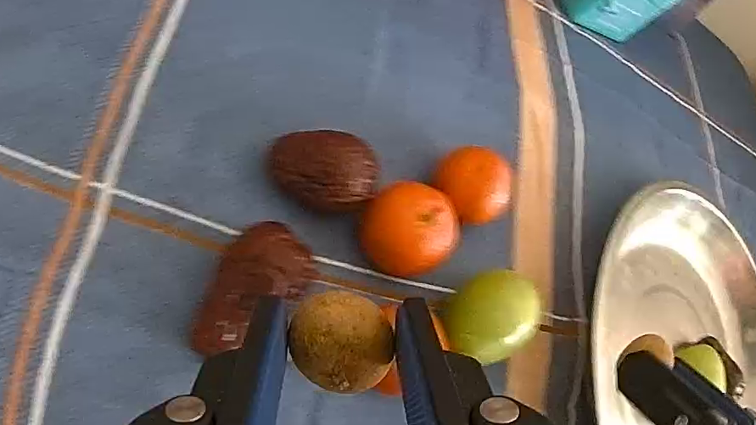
To narrow the gap between the large green fruit at 493,312 and the wrinkled dark-brown fruit at 327,170 by nudging only the wrinkled dark-brown fruit at 327,170, which side of the wrinkled dark-brown fruit at 327,170 do you touch, right or left, in the camera's view?
Answer: left
To push the wrinkled dark-brown fruit at 327,170 closer to the large green fruit at 493,312, which way in the camera image should the gripper shove it, left or right?
Answer: right
